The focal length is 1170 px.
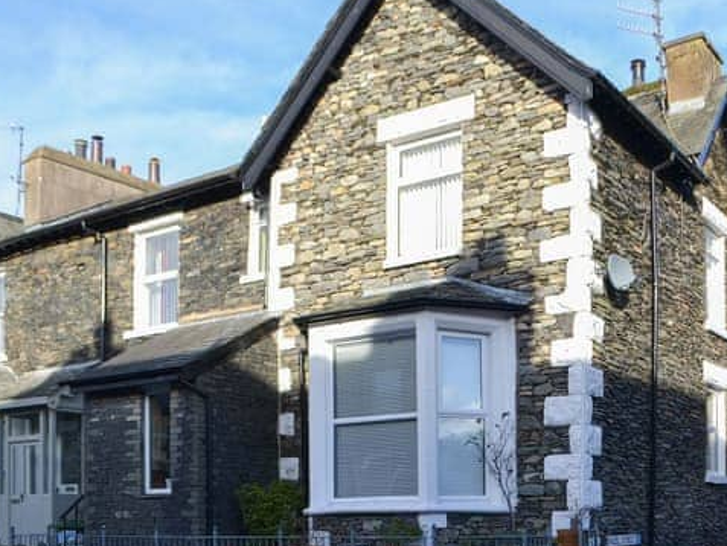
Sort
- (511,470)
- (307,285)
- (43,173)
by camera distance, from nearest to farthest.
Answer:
(511,470), (307,285), (43,173)

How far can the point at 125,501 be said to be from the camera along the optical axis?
56.3ft

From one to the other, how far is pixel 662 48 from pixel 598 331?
842 cm

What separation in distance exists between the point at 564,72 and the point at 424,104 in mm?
2364

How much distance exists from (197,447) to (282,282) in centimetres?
284

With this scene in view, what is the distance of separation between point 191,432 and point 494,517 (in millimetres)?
4505

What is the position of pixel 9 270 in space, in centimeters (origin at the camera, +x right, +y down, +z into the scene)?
(-719, -5, 2396)

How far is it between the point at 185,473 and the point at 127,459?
1402 mm

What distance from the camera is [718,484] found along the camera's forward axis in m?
18.7

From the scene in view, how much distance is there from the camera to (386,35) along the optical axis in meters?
16.9

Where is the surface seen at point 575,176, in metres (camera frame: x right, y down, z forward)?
(2.67, -1.22, 14.64)

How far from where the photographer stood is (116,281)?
2122cm

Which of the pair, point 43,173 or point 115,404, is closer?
point 115,404

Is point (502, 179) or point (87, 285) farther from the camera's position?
point (87, 285)

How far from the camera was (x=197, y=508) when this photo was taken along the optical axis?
635 inches

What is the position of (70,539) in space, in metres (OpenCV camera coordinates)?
(-4.25, 3.86, 17.07)

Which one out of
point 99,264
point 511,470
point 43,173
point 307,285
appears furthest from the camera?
point 43,173

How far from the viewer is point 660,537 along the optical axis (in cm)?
1611

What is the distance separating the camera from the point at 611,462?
48.6 feet

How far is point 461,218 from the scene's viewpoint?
1576cm

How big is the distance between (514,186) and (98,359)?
9.48m

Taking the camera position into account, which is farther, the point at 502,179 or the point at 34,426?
the point at 34,426

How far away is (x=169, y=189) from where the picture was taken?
780 inches
